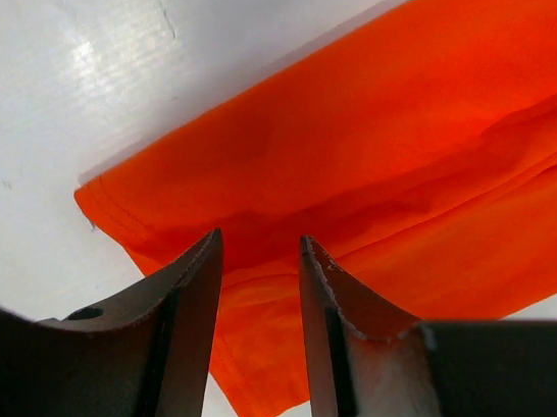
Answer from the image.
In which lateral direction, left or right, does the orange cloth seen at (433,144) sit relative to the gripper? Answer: Right.
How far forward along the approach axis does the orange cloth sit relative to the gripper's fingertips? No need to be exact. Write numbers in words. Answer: Seventy-seven millimetres.
